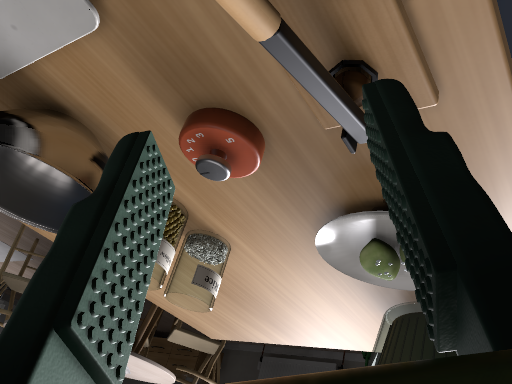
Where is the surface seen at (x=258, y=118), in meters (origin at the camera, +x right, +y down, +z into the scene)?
(0.003, -0.078, 0.499)

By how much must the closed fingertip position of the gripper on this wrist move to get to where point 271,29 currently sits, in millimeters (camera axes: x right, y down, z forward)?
(8, -77, 137)

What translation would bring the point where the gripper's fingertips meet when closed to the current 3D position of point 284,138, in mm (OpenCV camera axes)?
(30, -39, 371)

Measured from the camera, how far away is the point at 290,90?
0.453 meters

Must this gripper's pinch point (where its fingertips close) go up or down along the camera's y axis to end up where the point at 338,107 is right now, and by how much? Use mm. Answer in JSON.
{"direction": "up", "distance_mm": 44}

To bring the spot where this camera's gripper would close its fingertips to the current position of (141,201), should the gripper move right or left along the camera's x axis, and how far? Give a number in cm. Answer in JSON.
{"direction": "left", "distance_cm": 3.1}

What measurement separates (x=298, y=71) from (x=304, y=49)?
16 millimetres

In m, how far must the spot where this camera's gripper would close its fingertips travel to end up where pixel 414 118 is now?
0.051

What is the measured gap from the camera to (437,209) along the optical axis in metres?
0.080

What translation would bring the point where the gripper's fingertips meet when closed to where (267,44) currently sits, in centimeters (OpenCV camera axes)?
(0.6, -7.3, 15.2)

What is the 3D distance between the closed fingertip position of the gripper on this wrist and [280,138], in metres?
0.376

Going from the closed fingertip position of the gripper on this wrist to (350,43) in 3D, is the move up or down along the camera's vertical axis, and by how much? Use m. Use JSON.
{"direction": "up", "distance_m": 0.097}

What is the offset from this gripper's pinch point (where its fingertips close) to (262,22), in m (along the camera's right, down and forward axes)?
(0.002, -0.080, 0.131)

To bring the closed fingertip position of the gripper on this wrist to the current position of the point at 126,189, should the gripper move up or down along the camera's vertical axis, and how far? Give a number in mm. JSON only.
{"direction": "down", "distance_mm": 19}

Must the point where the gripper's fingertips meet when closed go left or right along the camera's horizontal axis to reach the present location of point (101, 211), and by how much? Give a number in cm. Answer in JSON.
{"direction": "left", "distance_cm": 3.7}

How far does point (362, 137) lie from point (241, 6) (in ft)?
0.574

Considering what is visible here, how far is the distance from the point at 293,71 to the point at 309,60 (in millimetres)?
13

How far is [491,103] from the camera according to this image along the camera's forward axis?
406mm

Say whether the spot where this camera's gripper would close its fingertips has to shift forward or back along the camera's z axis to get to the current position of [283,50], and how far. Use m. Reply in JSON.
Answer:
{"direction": "forward", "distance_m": 0.156}

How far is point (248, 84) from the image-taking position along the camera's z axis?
46.1 cm
